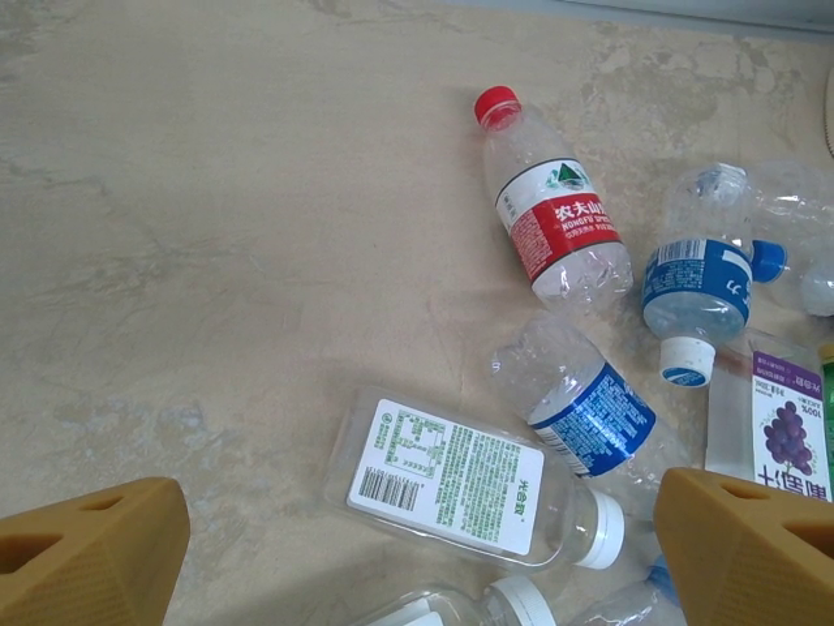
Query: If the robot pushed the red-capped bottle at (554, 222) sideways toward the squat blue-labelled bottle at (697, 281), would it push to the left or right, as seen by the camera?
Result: right
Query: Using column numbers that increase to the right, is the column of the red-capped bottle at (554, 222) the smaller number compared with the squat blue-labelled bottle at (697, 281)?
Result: yes
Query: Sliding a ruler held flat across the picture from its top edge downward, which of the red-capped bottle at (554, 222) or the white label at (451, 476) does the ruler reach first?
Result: the red-capped bottle
